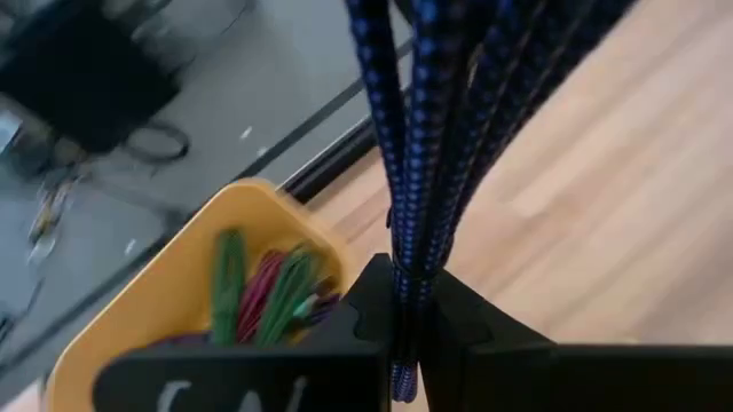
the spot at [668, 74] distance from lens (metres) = 0.31
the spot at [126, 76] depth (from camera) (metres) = 1.84
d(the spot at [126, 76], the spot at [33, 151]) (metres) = 0.78
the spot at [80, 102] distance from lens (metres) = 1.71
